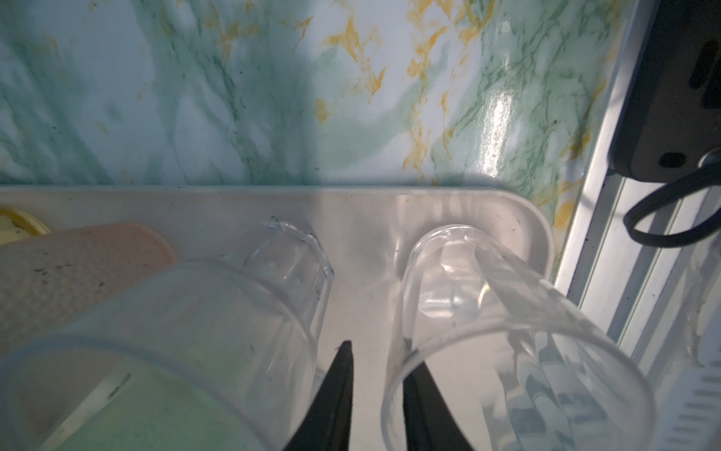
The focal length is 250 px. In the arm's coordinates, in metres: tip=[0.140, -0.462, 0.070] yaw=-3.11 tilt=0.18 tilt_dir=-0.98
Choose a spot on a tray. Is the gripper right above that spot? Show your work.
Tray: pixel (351, 207)
Going straight down, the gripper lands at: (382, 270)
Error right in the picture ≈ -0.017 m
Error up in the picture ≈ 0.036 m
Picture right, in the arm's axes = (cos(yaw), sin(yaw)) = (cos(-3.11), sin(-3.11)) = (-1.000, -0.032)
Picture up, in the arm's axes = (-sin(yaw), cos(yaw)) = (0.032, -1.000)
Move = error right * picture right + error up * picture up = -0.017 * (-1.000, -0.032) + 0.036 * (0.032, -1.000) = (0.018, -0.035) m
Goal = tip + move = (0.140, -0.462) + (0.018, -0.035) = (0.158, -0.497) m
Distance to move = sqrt(0.018^2 + (-0.035)^2) = 0.039 m
Lined up (within 0.02 m)? 0.039 >= 0.02, so no
